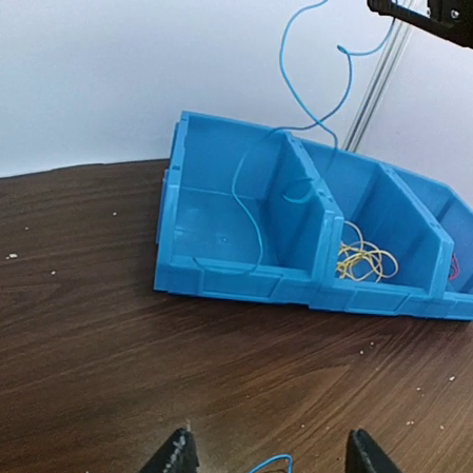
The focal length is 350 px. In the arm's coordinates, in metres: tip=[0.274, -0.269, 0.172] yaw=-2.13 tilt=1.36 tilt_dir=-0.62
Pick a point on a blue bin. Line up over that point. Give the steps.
Blue bin: at (208, 239)
Where the gripper would land: below the image
Gap right in the image ≈ -0.036 m
Gap up in the image ≈ 0.306 m
Image right, in the arm's axes = (cos(yaw), sin(yaw)) = (cos(-2.13), sin(-2.13)) = (-0.531, -0.848)
Image up, in the arm's axes = (-sin(yaw), cos(yaw)) = (0.848, -0.531)
Move = gap right × image right + gap up × image up = -0.036 × (-0.531, -0.848) + 0.306 × (0.848, -0.531) = (0.279, -0.132) m
Target = tip + move = (0.274, -0.269) + (0.279, -0.132) = (0.553, -0.401) m
Length of the move = √(0.279² + (-0.132)²) = 0.309 m
Lined up before moving (within 0.02 m)? 0.309 ≥ 0.02, so no
